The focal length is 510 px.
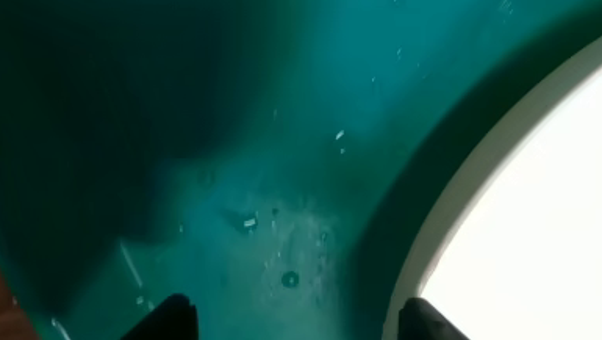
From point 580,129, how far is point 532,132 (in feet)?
0.040

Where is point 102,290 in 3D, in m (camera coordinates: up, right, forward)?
(-0.026, -0.044, 0.112)

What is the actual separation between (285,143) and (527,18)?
0.188 ft

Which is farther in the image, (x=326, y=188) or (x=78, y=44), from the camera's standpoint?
(x=326, y=188)

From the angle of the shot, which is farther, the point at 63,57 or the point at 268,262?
the point at 268,262

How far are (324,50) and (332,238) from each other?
4.4 cm

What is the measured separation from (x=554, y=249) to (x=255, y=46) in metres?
0.087

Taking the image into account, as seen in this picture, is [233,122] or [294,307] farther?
[294,307]

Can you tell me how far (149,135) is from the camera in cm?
10.0

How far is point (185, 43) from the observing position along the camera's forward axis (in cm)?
9.4

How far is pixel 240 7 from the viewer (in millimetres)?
94

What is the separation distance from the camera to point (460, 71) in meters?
0.107

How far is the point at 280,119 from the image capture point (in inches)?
4.10

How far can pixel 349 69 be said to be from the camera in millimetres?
103

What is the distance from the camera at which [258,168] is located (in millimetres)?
108

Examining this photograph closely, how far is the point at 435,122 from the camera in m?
0.111

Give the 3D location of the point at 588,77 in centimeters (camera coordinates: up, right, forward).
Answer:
(2.0, 6.2, 10.8)

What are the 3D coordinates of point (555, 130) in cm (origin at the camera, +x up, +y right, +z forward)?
(0.9, 5.6, 11.1)

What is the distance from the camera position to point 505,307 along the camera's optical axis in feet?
0.421

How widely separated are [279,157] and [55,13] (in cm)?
5.0

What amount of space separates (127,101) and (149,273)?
3.9cm
